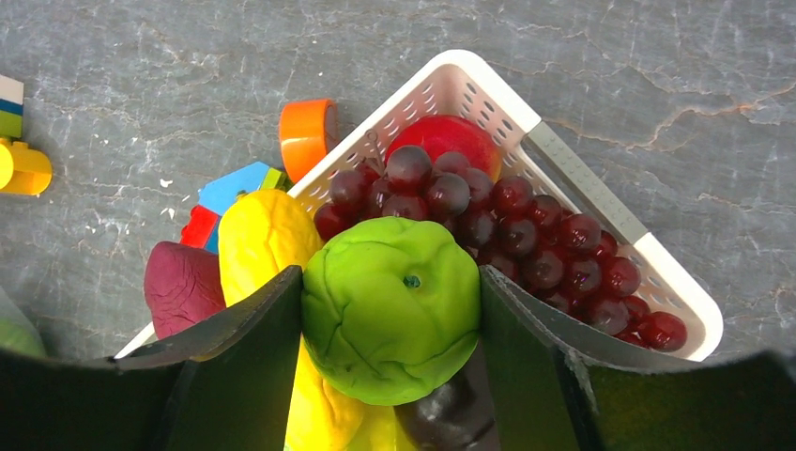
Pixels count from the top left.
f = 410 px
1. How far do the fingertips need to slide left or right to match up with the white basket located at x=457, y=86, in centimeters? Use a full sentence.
The left/right gap between the gripper fingers and the white basket located at x=457, y=86 measures 3.8 centimeters to the right.
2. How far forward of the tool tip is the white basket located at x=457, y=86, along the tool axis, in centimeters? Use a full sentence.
In the pointing direction, the distance still to close between the jaws and the white basket located at x=457, y=86 is 13.6 centimeters.
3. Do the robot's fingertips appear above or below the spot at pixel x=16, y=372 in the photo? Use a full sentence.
The robot's fingertips appear above the spot at pixel x=16, y=372 in the photo.
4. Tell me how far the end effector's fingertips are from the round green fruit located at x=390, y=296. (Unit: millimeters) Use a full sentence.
The straight-line distance between the gripper tips and the round green fruit located at x=390, y=296 is 29 millimeters.
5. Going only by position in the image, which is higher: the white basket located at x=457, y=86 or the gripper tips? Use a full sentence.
The white basket located at x=457, y=86 is higher in the image.
